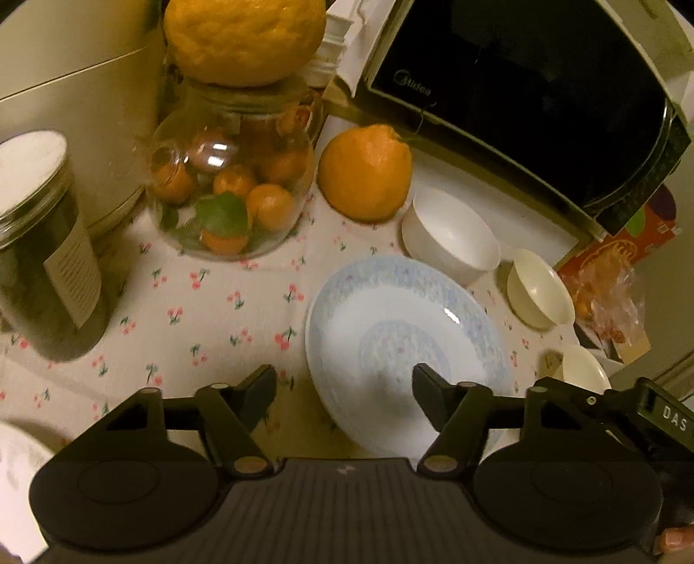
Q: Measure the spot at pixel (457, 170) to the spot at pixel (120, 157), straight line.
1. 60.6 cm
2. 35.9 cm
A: 2. 35.9 cm
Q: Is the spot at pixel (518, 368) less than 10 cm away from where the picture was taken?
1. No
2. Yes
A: 1. No
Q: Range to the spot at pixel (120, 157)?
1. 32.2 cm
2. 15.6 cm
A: 2. 15.6 cm
